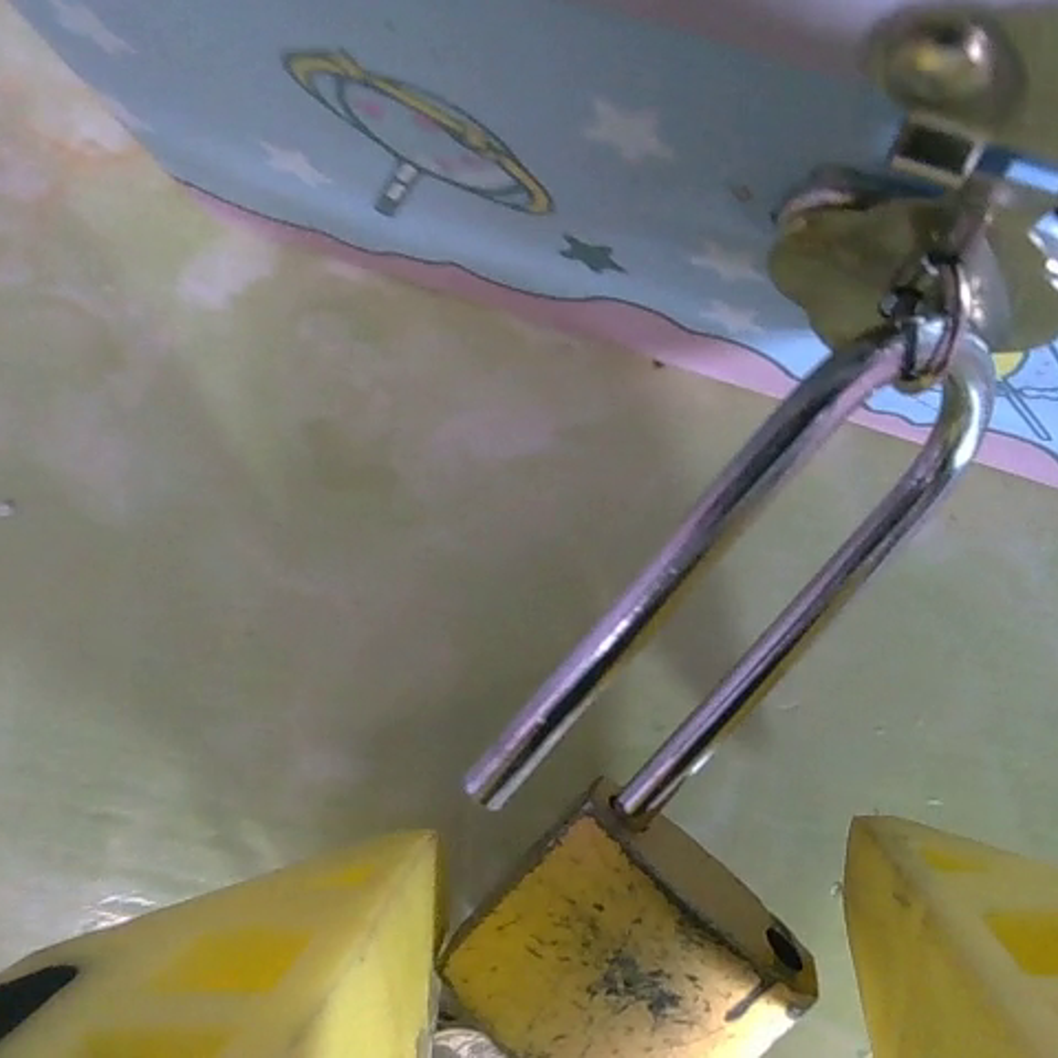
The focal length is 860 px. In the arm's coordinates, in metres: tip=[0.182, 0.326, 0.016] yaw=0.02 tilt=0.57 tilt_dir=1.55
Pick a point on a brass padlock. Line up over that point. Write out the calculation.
Brass padlock: at (616, 940)
Where the gripper would land: (648, 866)
Error right in the image ~ -0.004 m
Error up in the image ~ -0.005 m
Image right, in the arm's axes = (cos(yaw), sin(yaw)) = (cos(0.02), sin(0.02)) = (1.000, 0.020)
Image up, in the arm's axes = (-sin(yaw), cos(yaw)) = (-0.020, 1.000)
Move = error right * image right + error up * image up = -0.004 * (1.000, 0.020) + (-0.005) * (-0.020, 1.000) = (-0.004, -0.005) m
Target = tip + move = (0.182, 0.326) + (-0.004, -0.005) = (0.178, 0.321) m
Length of the move = sqrt((-0.004)**2 + (-0.005)**2) = 0.006 m
Lined up to begin with (within 0.02 m)? 0.006 < 0.02, so yes
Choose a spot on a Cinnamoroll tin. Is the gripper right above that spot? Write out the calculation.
Cinnamoroll tin: at (583, 133)
Where the gripper would land: (648, 866)
Error right in the image ~ -0.005 m
Error up in the image ~ 0.060 m
Image right, in the arm's axes = (cos(yaw), sin(yaw)) = (cos(0.02), sin(0.02)) = (1.000, 0.020)
Image up, in the arm's axes = (-sin(yaw), cos(yaw)) = (-0.020, 1.000)
Move = error right * image right + error up * image up = -0.005 * (1.000, 0.020) + 0.060 * (-0.020, 1.000) = (-0.006, 0.060) m
Target = tip + move = (0.182, 0.326) + (-0.006, 0.060) = (0.176, 0.386) m
Length of the move = sqrt((-0.006)**2 + 0.060**2) = 0.060 m
Lined up (within 0.02 m)? 0.060 >= 0.02, so no
